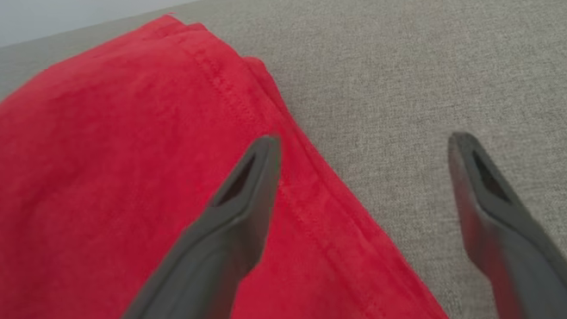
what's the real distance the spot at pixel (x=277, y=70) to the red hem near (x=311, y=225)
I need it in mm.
115 millimeters.
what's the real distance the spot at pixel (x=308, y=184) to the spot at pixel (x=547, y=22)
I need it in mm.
161 millimeters.
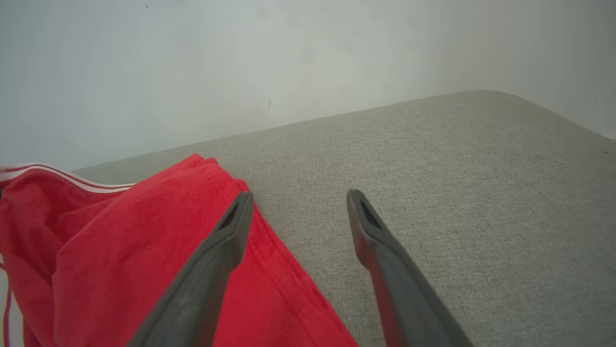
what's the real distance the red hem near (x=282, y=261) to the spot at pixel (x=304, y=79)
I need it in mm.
426 millimeters.
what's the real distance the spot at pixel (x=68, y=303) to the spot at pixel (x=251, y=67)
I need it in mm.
468 millimeters.
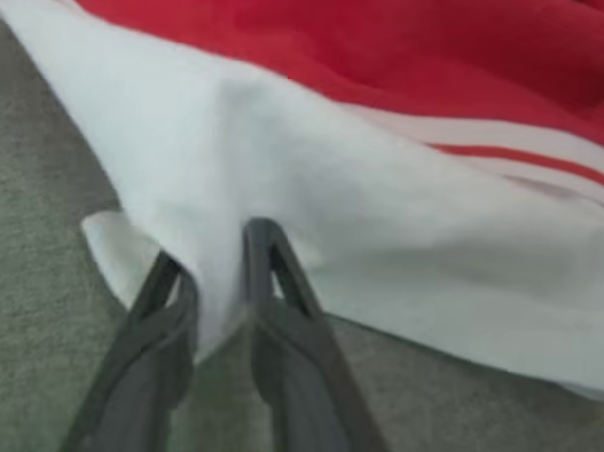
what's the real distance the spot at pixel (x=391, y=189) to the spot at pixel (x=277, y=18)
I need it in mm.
55 millimeters.
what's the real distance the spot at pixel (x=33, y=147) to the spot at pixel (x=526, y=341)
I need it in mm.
109 millimeters.
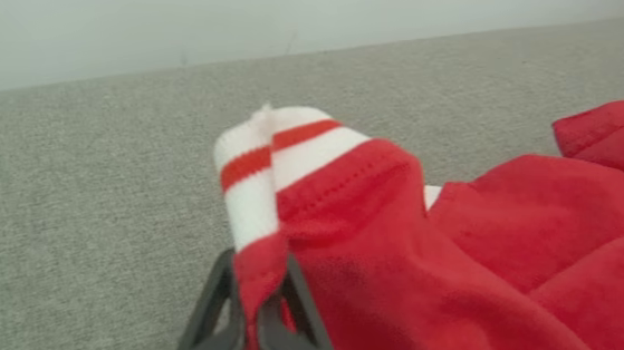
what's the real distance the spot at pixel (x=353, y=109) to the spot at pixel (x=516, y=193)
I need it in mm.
105 millimeters.
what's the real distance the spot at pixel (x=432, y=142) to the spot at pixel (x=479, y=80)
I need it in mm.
97 millimeters.
